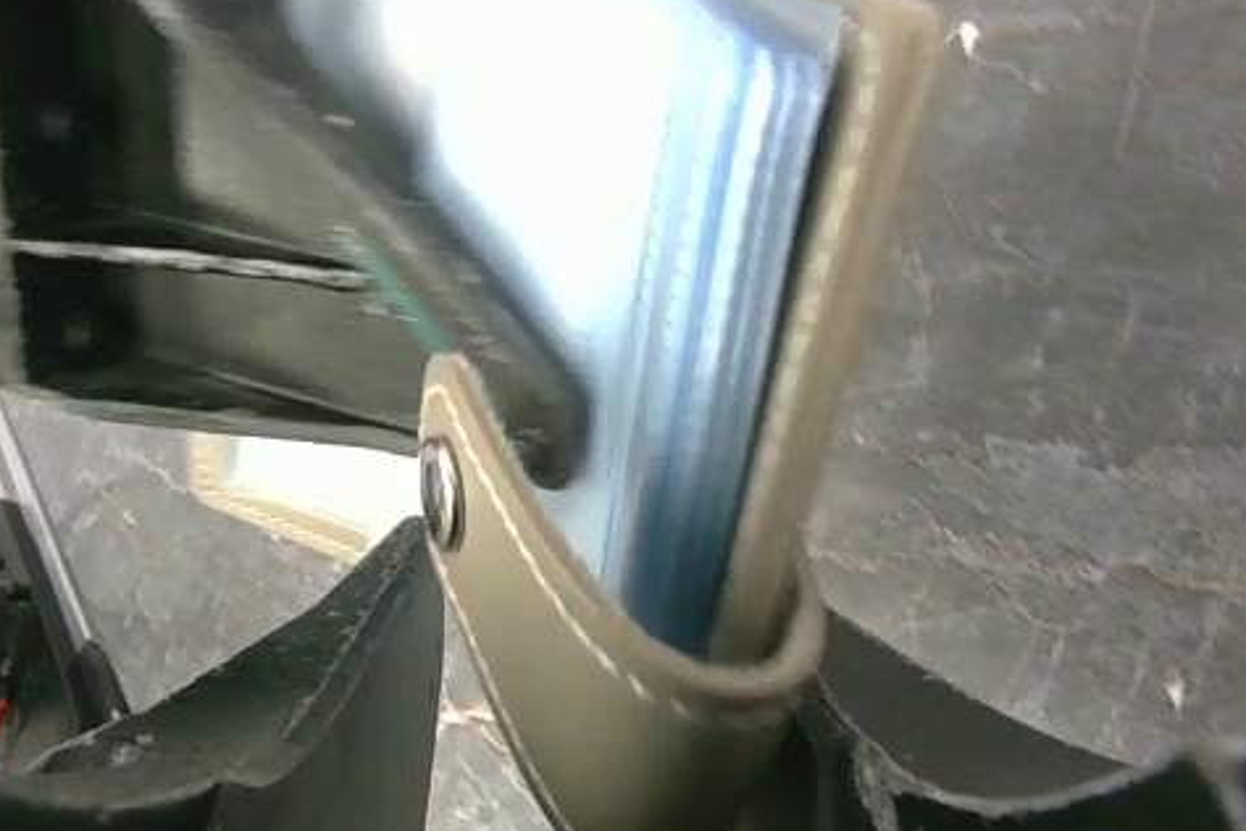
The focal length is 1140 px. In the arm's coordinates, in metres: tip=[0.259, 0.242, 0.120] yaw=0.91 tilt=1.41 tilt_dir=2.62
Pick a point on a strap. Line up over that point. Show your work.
Strap: at (645, 727)
Going straight down, the gripper lands at: (940, 690)
Gap right in the image ≈ 0.042 m (as if seen from straight overhead; perspective puts the point's pixel left of the landing spot)
Gap up in the image ≈ -0.036 m
Image right, in the arm's axes = (cos(yaw), sin(yaw)) = (cos(0.91), sin(0.91)) = (0.614, 0.790)
Image up, in the arm's axes = (-sin(yaw), cos(yaw)) = (-0.790, 0.614)
Move = gap right × image right + gap up × image up = 0.042 × (0.614, 0.790) + (-0.036) × (-0.790, 0.614) = (0.054, 0.011) m
New position = tip + move = (0.259, 0.242) + (0.054, 0.011) = (0.313, 0.253) m
Length of the move = √(0.054² + 0.011²) = 0.055 m
Lined up before moving (within 0.02 m)? 0.055 ≥ 0.02, so no
